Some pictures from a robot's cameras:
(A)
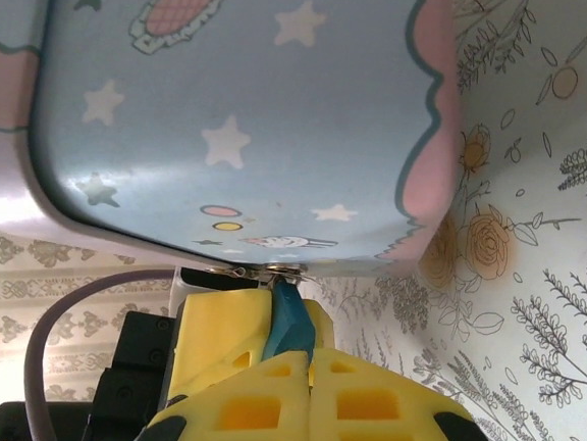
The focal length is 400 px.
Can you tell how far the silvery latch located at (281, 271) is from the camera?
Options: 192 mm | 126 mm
126 mm

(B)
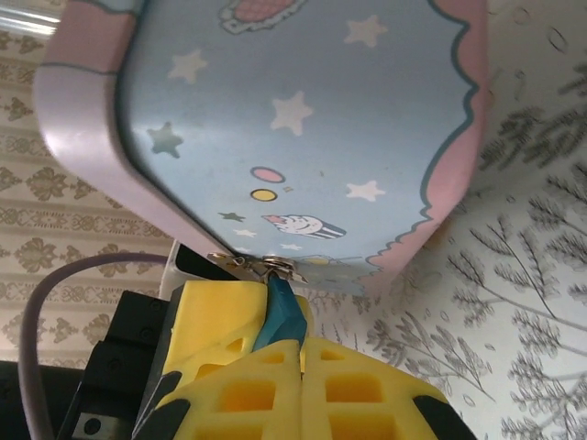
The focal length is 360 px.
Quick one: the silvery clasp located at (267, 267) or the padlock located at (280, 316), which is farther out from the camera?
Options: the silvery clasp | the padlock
the silvery clasp

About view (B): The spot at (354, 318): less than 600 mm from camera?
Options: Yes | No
Yes

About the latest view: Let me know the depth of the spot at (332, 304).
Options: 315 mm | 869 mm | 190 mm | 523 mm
315 mm

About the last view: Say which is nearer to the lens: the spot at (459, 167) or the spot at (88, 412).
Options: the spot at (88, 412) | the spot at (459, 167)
the spot at (459, 167)

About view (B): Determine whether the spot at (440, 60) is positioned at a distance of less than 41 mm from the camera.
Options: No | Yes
No

